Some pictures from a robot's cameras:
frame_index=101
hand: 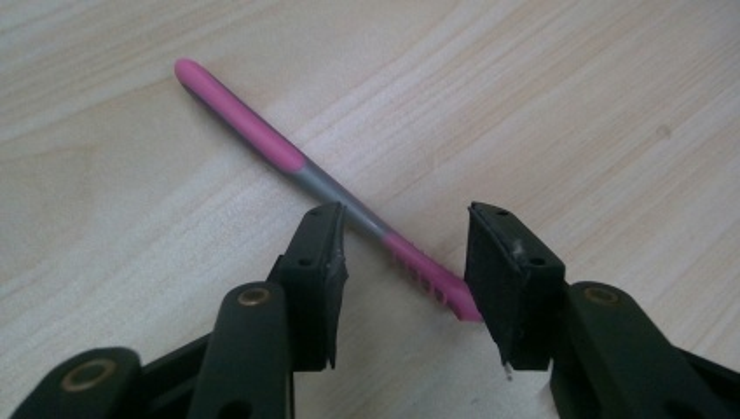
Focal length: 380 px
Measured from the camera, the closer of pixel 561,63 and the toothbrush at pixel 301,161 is the toothbrush at pixel 301,161.
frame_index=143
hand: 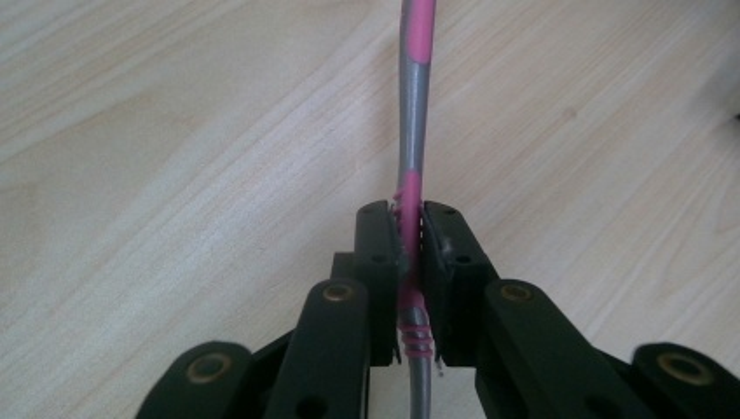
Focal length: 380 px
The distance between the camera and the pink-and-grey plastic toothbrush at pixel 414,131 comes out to 9.2 centimetres.
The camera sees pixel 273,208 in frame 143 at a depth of 13.5 centimetres.
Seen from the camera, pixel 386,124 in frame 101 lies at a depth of 12.9 centimetres.
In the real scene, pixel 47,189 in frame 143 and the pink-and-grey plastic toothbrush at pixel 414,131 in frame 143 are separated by 12.2 centimetres, point to point.
